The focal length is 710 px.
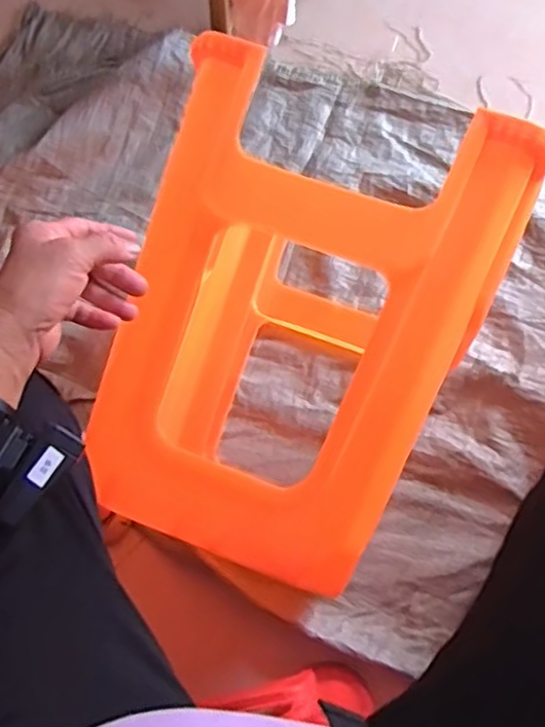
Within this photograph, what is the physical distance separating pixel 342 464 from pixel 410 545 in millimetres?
318

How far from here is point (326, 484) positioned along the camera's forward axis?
2.103 ft

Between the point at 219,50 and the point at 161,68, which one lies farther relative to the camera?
the point at 161,68

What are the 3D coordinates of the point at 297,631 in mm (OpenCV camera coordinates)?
(31, 324, 861)

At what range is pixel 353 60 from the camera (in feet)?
3.88

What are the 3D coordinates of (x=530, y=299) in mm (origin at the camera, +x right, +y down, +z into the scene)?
(371, -92, 1014)

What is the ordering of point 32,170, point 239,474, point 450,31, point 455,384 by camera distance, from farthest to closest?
point 450,31 → point 32,170 → point 455,384 → point 239,474

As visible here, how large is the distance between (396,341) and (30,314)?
0.33 m

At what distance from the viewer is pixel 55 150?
1075 millimetres

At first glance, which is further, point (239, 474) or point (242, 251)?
point (242, 251)

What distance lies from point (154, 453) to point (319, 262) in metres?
0.49

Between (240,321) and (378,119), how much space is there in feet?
1.37

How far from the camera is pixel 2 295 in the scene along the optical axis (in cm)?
46.0

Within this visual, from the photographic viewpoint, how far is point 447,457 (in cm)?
94.0

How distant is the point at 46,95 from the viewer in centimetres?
116.8

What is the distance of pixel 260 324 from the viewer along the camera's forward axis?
101.7cm

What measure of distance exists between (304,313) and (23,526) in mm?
627

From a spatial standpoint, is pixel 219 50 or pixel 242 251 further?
pixel 242 251

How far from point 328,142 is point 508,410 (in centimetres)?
50.6

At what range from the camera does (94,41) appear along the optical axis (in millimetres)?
1228

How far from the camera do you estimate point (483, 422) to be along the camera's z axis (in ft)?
3.13

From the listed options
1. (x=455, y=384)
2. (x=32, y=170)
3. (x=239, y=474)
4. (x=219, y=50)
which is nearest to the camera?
(x=239, y=474)

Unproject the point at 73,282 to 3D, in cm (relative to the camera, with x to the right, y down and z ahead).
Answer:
(-13.3, -5.4, 47.7)
